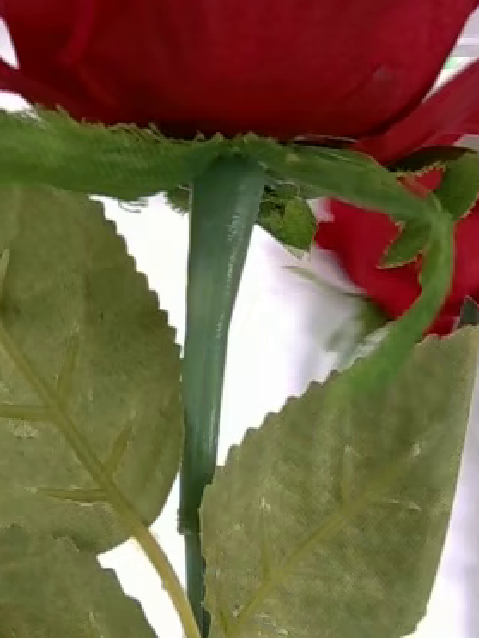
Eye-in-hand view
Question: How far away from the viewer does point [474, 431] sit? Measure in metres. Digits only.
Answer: 0.333

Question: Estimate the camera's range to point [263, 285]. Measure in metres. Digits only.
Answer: 0.311

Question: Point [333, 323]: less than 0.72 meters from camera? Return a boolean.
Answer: True

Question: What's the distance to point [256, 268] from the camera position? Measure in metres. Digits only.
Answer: 0.311

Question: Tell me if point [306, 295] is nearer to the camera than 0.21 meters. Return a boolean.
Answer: False

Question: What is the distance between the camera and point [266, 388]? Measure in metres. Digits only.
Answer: 0.309

